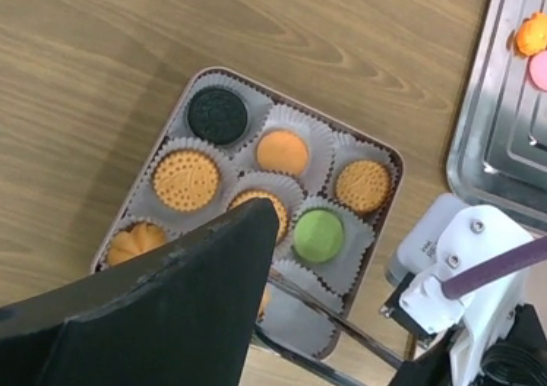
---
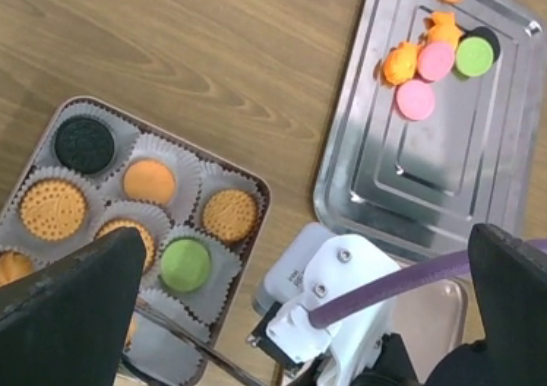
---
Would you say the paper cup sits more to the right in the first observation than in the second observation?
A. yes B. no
A. yes
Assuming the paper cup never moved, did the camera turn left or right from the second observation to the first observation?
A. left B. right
A. left
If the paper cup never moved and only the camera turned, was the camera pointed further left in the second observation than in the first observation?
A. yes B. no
B. no
